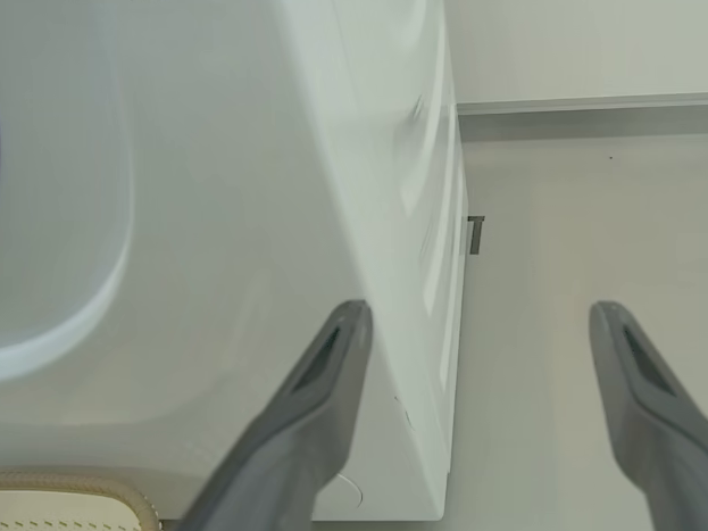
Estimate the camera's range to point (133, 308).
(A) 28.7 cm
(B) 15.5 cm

A

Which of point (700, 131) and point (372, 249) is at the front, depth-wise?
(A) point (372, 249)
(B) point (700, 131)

A

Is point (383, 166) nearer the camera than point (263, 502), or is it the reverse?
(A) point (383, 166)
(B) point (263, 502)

B

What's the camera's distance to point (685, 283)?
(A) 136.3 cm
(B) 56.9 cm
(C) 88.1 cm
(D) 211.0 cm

B

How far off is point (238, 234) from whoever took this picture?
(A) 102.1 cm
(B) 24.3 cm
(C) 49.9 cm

B

